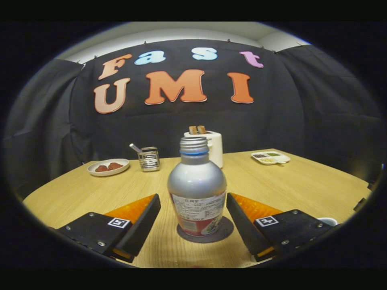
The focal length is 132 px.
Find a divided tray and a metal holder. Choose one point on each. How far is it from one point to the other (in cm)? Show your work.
Divided tray: at (270, 157), depth ~ 52.6 cm
Metal holder: at (149, 158), depth ~ 50.9 cm
Difference across the image ~ 53.7 cm
Depth difference = 52.6 - 50.9 = 1.7 cm
Total distance = sqrt(difference across the image**2 + depth difference**2) = sqrt(53.7**2 + 1.7**2) = 53.7 cm
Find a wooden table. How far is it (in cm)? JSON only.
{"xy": [291, 185], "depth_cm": 28.4}
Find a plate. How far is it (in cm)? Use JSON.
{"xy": [108, 166], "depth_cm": 54.3}
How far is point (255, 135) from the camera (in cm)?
80.5
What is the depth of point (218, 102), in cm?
75.0
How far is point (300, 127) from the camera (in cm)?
75.6
